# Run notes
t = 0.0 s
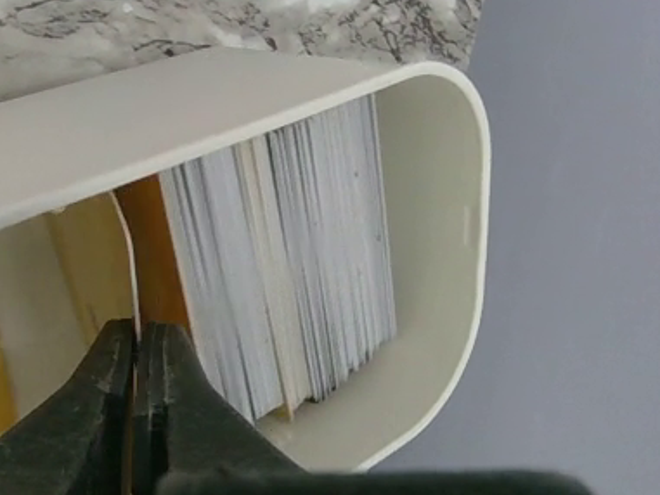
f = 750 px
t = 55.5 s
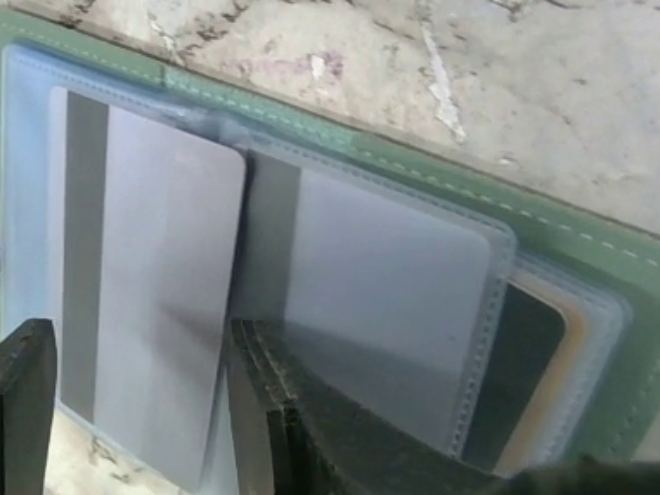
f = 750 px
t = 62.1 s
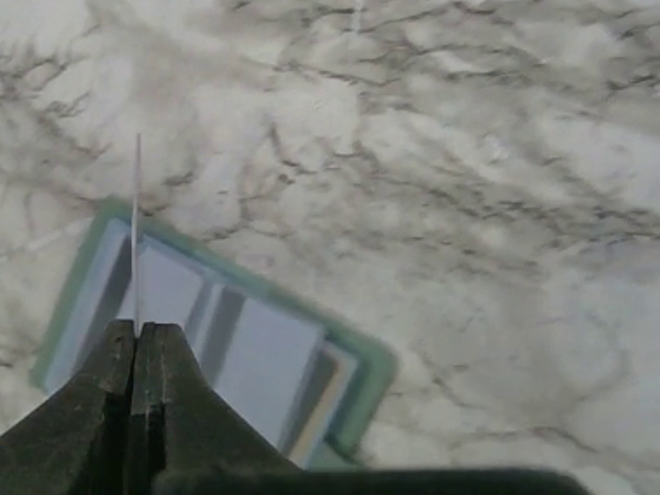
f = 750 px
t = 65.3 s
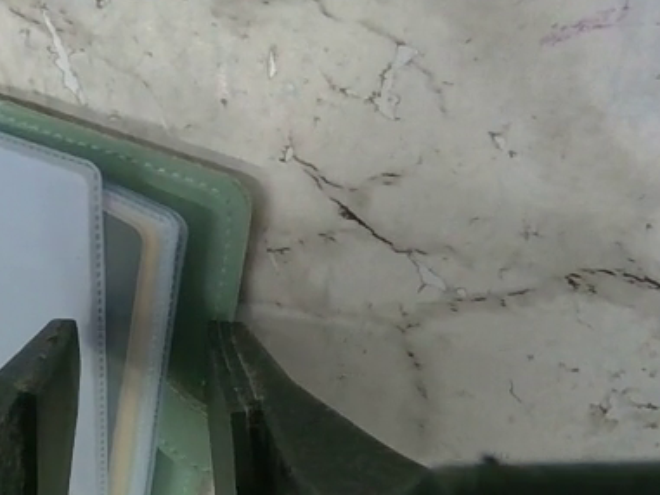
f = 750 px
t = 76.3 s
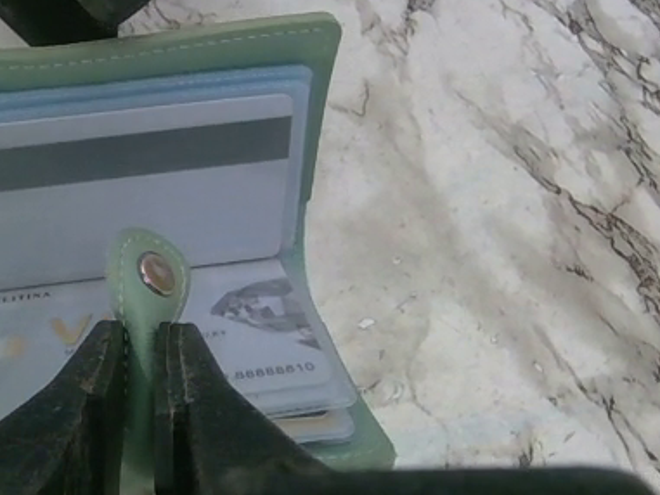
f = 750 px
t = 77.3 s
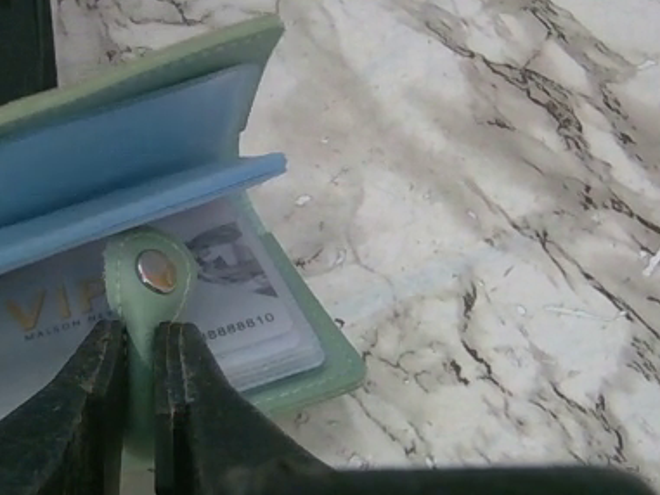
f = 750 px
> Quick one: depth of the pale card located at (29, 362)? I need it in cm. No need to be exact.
16
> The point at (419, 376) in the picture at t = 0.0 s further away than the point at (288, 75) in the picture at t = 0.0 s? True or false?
True.
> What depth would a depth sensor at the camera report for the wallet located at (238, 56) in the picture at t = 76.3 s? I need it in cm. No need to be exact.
15
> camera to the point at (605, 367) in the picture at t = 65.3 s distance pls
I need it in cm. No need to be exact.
13
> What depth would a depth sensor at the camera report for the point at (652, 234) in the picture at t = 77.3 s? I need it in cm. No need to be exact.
22
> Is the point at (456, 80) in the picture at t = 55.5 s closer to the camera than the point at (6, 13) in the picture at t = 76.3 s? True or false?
True.
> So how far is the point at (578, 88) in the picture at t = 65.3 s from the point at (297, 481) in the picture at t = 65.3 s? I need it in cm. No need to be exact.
7
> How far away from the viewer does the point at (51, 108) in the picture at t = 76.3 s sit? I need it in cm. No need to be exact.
14
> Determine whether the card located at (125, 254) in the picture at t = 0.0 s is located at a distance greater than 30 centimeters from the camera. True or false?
False.
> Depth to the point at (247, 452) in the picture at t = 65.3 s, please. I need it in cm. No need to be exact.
8
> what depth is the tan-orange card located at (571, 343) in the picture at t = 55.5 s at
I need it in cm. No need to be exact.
12
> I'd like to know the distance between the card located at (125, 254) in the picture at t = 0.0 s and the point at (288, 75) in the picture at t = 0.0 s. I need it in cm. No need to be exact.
6
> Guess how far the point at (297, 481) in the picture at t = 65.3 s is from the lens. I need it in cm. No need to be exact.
7
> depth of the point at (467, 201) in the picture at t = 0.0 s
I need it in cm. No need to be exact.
20
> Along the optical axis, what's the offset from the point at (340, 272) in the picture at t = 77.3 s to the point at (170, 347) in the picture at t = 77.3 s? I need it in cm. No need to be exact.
-9
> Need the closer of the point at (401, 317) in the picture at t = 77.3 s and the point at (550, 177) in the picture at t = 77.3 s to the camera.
point at (401, 317) in the picture at t = 77.3 s
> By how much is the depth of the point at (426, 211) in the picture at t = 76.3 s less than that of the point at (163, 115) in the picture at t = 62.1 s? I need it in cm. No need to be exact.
11
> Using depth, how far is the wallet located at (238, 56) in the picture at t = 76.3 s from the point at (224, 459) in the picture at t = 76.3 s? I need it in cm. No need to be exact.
10
